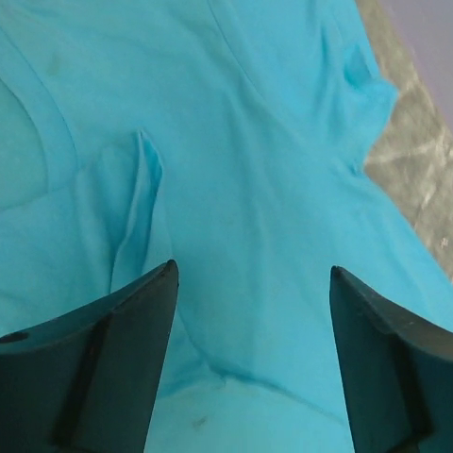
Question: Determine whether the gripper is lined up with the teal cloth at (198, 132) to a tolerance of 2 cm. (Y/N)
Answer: N.

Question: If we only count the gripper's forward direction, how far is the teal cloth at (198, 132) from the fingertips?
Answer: 13.0 cm.

